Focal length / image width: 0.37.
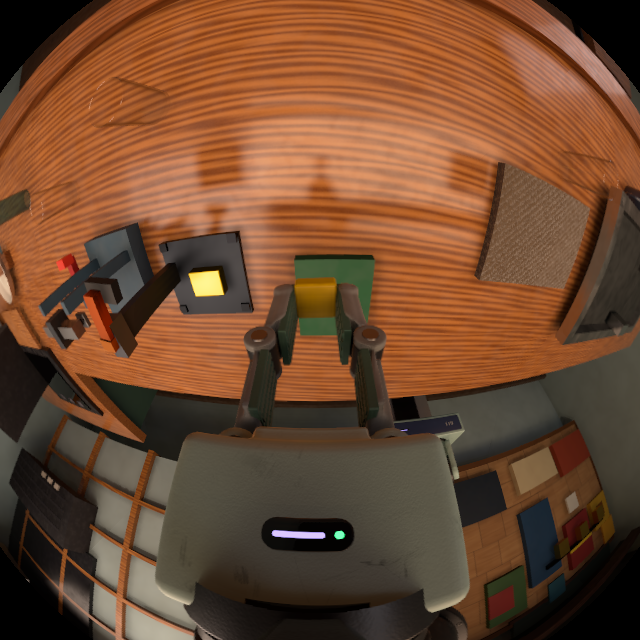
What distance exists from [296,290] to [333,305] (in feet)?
0.078

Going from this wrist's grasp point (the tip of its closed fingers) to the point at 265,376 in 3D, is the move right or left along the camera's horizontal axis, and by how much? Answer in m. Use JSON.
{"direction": "left", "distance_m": 0.019}

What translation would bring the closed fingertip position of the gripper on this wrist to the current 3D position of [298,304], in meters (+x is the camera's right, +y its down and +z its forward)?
(-0.010, -0.006, 0.002)

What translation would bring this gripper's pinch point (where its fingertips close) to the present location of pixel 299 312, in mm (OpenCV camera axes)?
(-10, -1, 5)

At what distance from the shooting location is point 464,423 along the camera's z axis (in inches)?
81.32

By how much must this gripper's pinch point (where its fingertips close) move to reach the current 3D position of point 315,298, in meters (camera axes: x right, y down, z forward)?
(0.000, -0.009, -0.001)

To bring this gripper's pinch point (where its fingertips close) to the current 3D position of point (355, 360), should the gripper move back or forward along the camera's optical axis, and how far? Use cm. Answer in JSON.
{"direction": "back", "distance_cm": 2.9}

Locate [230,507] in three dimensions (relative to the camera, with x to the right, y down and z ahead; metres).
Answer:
(-0.020, 0.041, 0.038)

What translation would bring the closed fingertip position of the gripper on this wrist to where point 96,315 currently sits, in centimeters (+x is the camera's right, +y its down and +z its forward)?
(-26.1, -0.2, 5.4)

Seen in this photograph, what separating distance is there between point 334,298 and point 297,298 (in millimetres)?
21

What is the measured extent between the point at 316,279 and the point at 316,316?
23 mm

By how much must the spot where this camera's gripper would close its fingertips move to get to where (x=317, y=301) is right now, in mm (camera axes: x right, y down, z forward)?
(1, -8, 0)

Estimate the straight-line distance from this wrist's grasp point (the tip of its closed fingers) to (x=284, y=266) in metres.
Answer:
0.281

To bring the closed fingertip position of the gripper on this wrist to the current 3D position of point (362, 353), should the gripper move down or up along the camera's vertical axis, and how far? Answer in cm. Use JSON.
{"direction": "down", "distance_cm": 1.7}

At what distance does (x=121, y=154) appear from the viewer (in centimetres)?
23.9

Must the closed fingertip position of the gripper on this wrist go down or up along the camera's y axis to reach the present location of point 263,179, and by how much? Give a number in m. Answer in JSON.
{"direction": "up", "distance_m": 0.207}

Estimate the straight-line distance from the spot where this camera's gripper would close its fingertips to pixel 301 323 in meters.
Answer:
0.311

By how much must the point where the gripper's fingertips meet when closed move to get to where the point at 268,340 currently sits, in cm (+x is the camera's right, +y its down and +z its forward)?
(-2.0, 1.2, -3.6)

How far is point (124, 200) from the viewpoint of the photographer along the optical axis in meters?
0.294

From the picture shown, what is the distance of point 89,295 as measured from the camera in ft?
0.579
